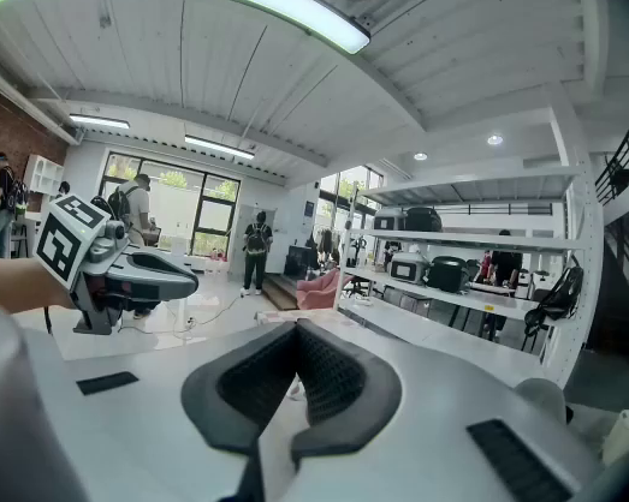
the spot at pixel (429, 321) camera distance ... 66.4 inches
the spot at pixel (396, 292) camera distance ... 176.9 inches
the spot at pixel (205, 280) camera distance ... 139.5 inches
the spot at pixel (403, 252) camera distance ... 61.8 inches
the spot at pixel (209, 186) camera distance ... 156.9 inches
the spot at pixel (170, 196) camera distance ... 136.1 inches
